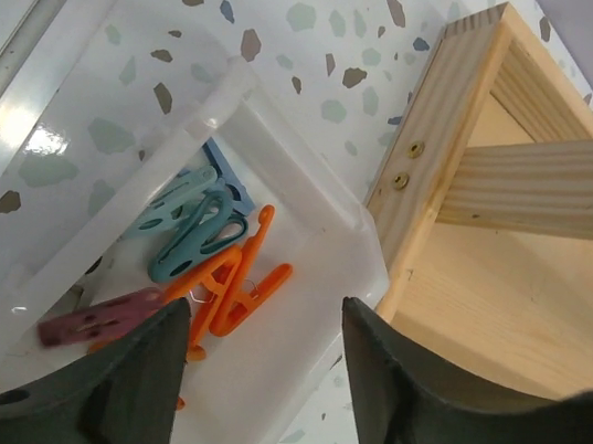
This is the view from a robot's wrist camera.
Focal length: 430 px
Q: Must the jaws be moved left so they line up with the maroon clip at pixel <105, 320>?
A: Yes
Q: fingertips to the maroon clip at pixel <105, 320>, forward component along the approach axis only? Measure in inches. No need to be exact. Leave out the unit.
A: 1
